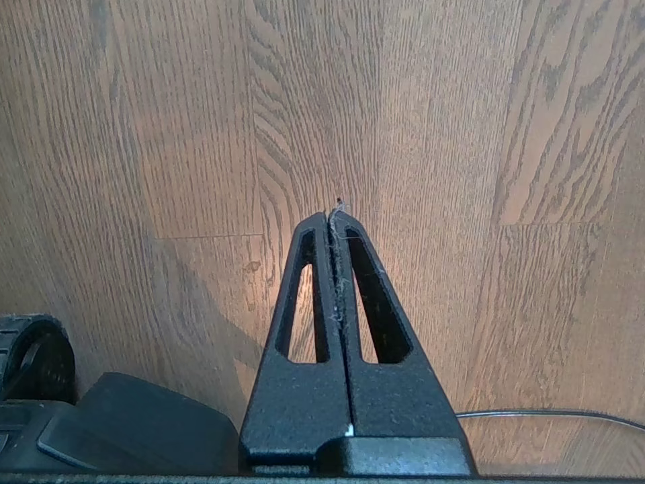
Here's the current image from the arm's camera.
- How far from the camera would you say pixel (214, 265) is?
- Around 49.4 cm.
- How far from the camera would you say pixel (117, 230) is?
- Around 47.2 cm.
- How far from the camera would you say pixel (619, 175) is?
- Around 47.2 cm.
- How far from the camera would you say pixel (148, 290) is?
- Around 50.4 cm.
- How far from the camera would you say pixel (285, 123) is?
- Around 43.4 cm.
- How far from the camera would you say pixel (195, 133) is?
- Around 43.4 cm.
